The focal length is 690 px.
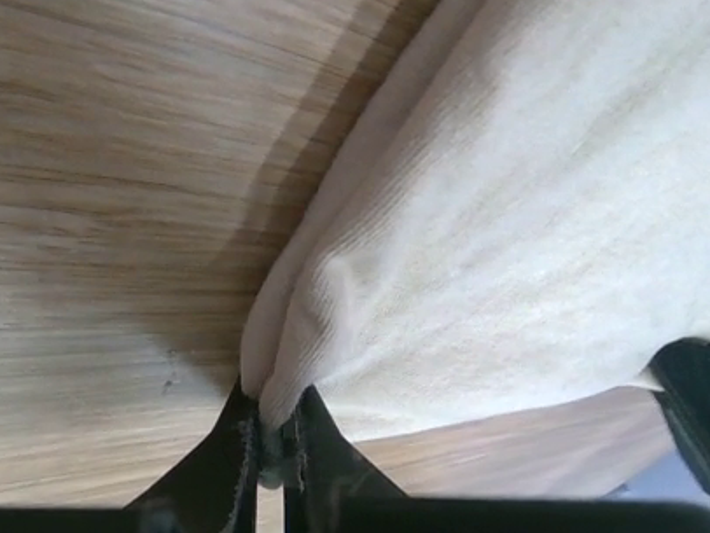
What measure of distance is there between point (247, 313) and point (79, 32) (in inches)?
2.61

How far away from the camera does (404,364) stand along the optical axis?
0.156 metres

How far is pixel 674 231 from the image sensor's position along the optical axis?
0.175m

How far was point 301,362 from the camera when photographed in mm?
121

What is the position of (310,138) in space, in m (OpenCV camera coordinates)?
(-0.007, -0.018, 0.100)

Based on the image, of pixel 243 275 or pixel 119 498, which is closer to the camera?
pixel 243 275

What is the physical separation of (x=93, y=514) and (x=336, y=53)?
72 millimetres

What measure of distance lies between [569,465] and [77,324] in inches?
15.93

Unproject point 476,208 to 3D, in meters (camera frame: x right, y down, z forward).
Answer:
(0.021, -0.010, 0.121)

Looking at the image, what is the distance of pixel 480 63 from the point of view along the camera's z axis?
3.65 inches

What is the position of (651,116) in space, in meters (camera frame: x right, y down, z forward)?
(0.052, -0.026, 0.128)

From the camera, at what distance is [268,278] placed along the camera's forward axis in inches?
4.64

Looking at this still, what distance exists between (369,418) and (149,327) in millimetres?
74

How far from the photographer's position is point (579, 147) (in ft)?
0.403

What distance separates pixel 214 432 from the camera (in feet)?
0.350

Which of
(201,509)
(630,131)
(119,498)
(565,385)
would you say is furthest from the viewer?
(565,385)

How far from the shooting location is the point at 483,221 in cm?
12.5

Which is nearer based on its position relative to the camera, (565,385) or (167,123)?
(167,123)

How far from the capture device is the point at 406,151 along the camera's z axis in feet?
0.325

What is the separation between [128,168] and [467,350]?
103 millimetres

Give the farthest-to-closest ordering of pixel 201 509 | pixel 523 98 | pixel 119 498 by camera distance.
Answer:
1. pixel 119 498
2. pixel 523 98
3. pixel 201 509

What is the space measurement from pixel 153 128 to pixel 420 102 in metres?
0.036
